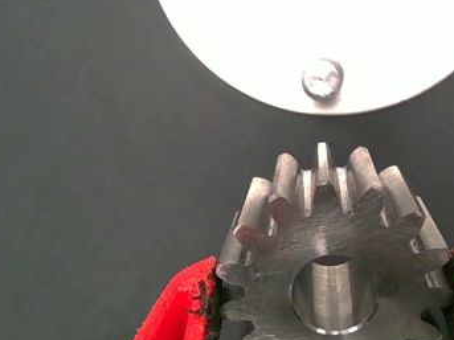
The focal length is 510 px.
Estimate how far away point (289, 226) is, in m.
0.084
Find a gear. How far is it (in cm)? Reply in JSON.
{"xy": [311, 299], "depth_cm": 9.7}
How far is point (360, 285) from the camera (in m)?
0.097
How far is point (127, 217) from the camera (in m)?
0.206
